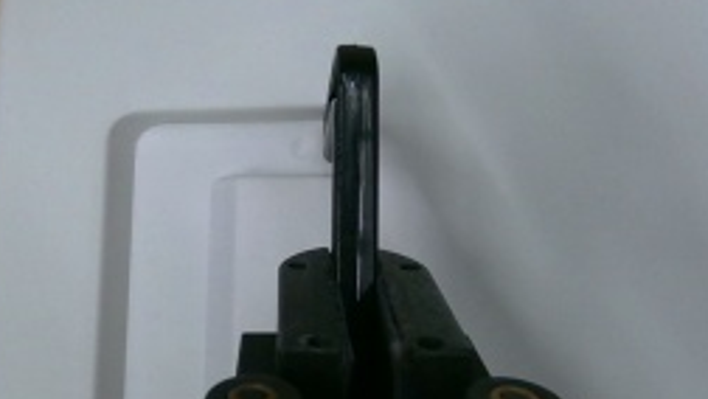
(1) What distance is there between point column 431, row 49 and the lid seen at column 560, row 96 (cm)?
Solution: approx. 3.8 cm
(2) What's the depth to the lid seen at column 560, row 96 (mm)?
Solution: approx. 177 mm
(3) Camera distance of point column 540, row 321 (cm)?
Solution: approx. 16.6 cm
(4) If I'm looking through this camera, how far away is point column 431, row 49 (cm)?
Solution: approx. 17.9 cm
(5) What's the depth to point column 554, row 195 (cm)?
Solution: approx. 17.2 cm
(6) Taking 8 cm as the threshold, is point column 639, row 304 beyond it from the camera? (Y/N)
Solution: Y
